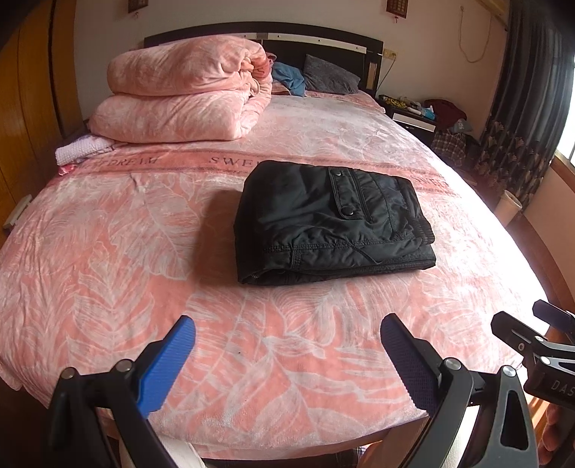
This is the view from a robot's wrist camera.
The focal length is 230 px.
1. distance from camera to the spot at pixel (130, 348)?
22.8 cm
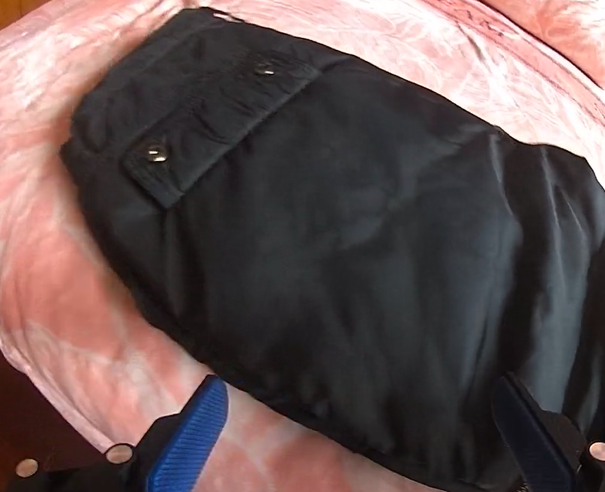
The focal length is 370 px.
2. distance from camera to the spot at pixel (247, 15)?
32.2 cm
